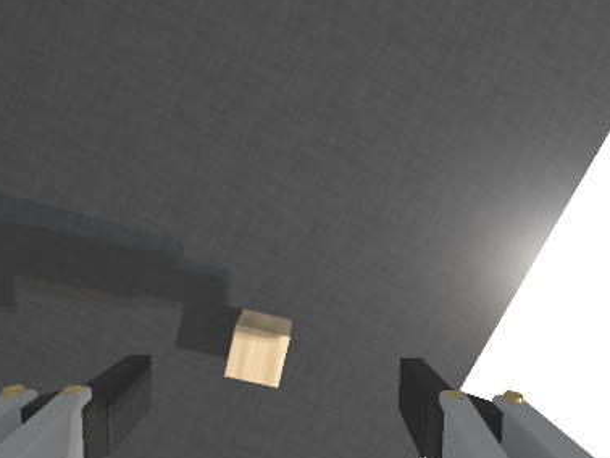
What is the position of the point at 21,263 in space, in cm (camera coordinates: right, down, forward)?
(-14.0, 1.7, 19.7)

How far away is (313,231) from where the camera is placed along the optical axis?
0.195 metres

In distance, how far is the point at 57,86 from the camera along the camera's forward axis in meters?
0.189

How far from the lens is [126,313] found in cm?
19.9

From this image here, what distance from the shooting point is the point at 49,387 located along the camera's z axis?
0.202 metres

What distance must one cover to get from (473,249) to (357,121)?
8.6cm

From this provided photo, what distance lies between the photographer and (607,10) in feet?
0.607

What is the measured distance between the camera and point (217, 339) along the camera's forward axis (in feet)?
0.656

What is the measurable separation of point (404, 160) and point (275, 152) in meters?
0.062

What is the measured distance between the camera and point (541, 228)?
0.637 feet

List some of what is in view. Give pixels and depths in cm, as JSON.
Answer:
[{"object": "block", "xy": [259, 349], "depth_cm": 17.4}]

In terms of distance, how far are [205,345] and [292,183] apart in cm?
9.4

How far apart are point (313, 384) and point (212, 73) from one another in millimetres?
162

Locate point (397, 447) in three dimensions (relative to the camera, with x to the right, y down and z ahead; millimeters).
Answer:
(50, 118, 205)

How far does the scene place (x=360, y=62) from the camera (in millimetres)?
188
